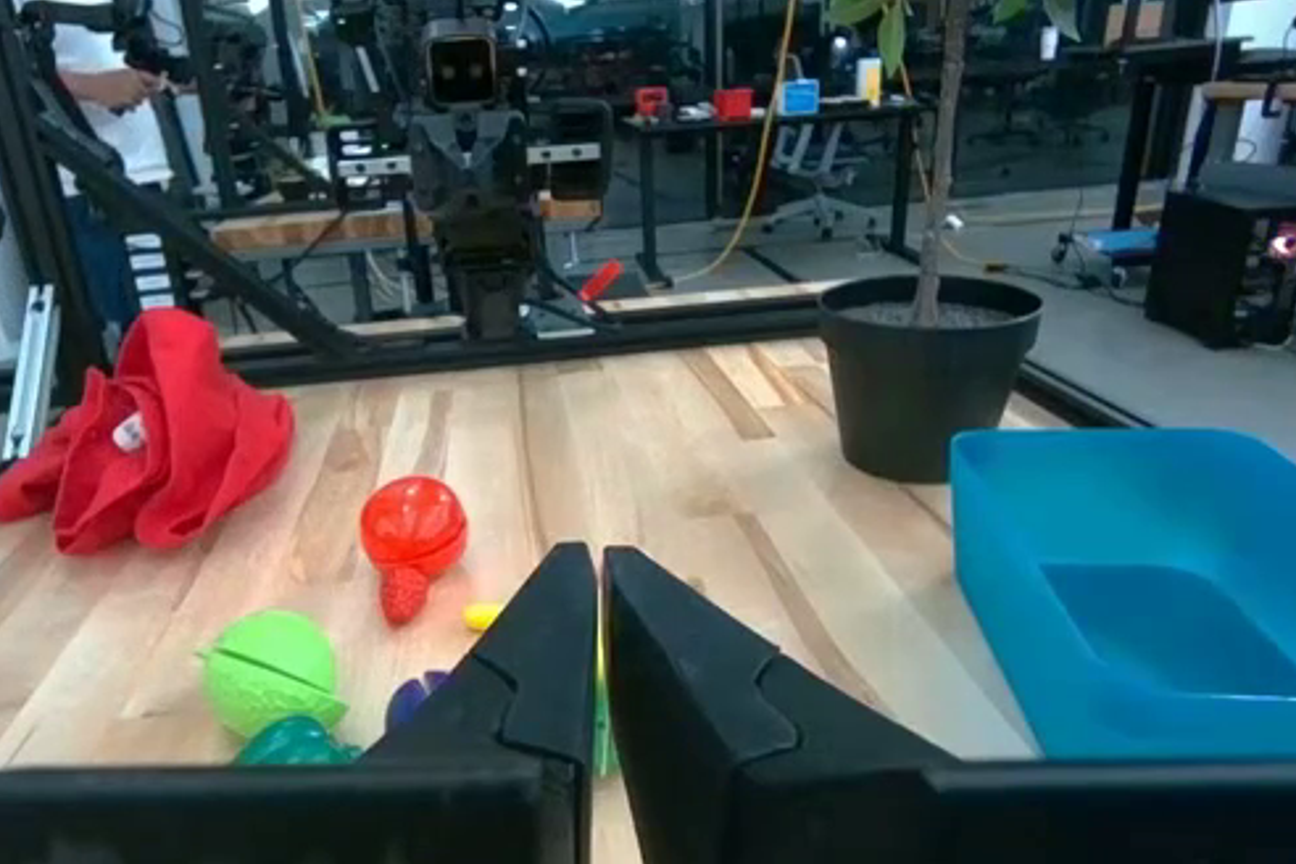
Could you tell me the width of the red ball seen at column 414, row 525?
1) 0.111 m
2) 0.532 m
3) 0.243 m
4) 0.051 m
4) 0.051 m
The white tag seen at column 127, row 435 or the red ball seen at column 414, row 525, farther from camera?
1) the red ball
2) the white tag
2) the white tag
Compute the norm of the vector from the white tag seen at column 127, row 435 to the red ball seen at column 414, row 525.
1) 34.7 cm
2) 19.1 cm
2) 19.1 cm
